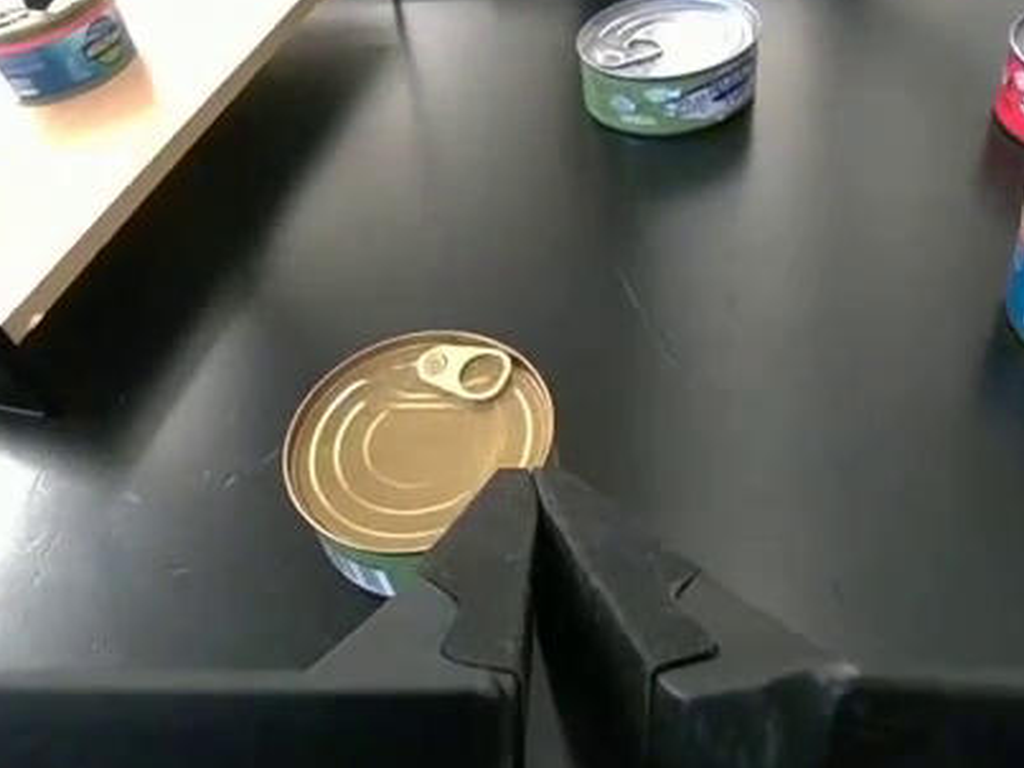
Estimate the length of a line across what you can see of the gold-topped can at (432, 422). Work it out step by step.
True size: about 8.4 cm
Edge pixels: (311, 525), (515, 352)
Size in the image = sqrt((515 - 311)^2 + (525 - 352)^2) = 267 px
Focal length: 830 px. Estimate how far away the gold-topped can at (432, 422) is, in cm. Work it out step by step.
Depth = focal length * true size / size in the image = 830 * 8.4 / 267 = 26.1 cm
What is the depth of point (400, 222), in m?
0.388
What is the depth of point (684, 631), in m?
0.064
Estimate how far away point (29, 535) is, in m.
0.304
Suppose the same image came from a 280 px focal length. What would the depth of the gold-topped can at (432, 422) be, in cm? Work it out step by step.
Depth = focal length * true size / size in the image = 280 * 8.4 / 267 = 8.8 cm
